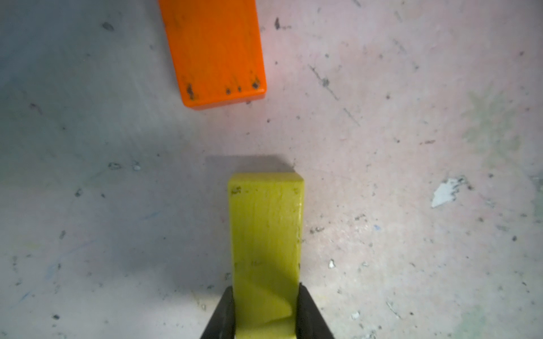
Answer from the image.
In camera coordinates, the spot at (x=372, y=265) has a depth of 0.10 m.
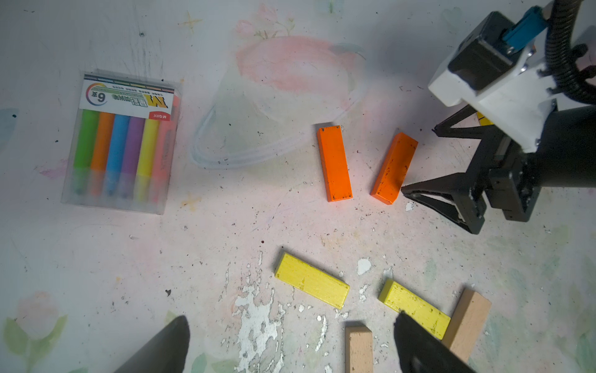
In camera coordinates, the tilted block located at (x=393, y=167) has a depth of 0.27 m.
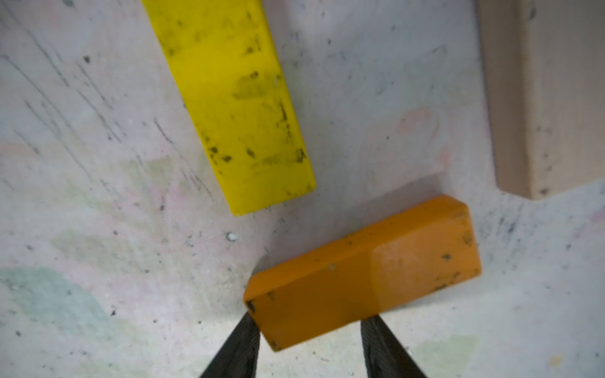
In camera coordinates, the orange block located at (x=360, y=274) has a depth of 0.07 m.
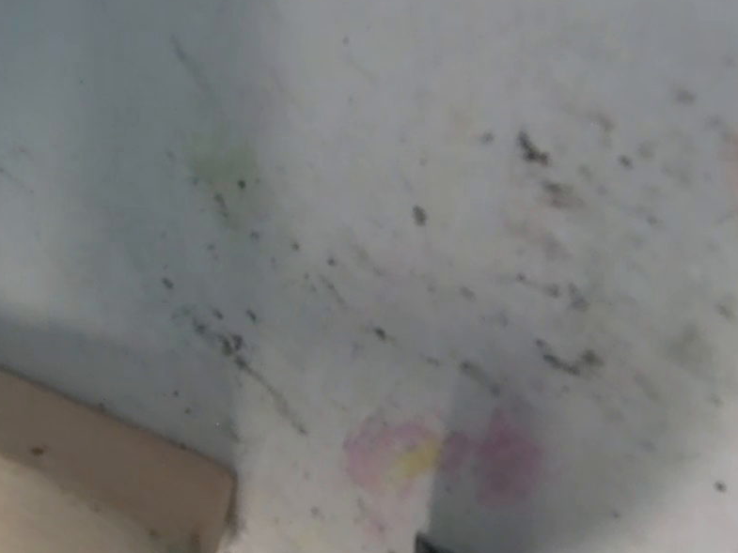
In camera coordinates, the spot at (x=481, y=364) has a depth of 0.08 m.
